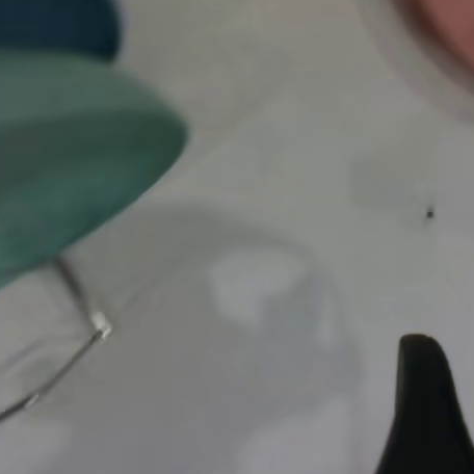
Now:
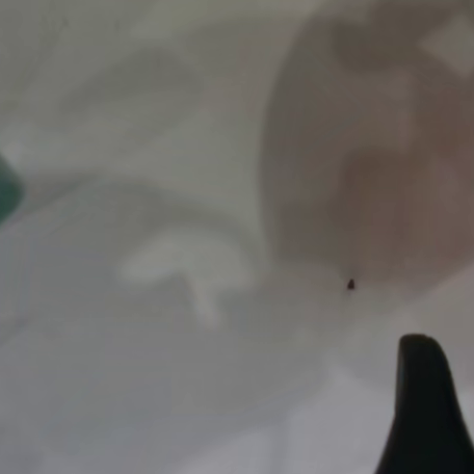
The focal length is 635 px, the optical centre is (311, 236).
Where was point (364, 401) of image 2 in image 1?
[455, 311]
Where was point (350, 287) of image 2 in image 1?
[429, 215]
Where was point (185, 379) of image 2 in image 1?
[305, 299]
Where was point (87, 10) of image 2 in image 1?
[199, 13]
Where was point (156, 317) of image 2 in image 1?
[277, 251]
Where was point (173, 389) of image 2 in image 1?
[296, 306]
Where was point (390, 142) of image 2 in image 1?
[455, 89]
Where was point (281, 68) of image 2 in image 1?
[355, 37]
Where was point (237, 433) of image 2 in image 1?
[351, 340]
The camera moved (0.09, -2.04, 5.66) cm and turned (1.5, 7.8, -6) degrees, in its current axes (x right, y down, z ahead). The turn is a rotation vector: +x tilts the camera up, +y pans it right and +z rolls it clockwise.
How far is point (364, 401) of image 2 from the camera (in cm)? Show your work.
In image 1: (455, 311)
Lens distortion: small
With the camera's turn undone = (455, 311) rotated by (-1.5, -7.8, 6) degrees = (358, 336)
Parallax in y = 336 - 401 = -65 px
Pixels from centre = 336 - 236 = 100 px
Depth = (focal length · move down - pixels from centre · move ahead) / parallax = (635 · (-2.04) - 100 · 5.66) / (-65) = (-1295.4 - 566) / (-65) = -1861.4 / (-65) = 28.6 cm
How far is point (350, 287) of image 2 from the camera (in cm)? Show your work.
In image 1: (429, 215)
Lens distortion: small
With the camera's turn undone = (429, 215) rotated by (-1.5, -7.8, 6) degrees = (342, 240)
Parallax in y = 240 - 287 = -47 px
Pixels from centre = 240 - 236 = 4 px
Depth = (focal length · move down - pixels from centre · move ahead) / parallax = (635 · (-2.04) - 4 · 5.66) / (-47) = (-1295.4 - 22.64) / (-47) = -1318.04 / (-47) = 28.0 cm
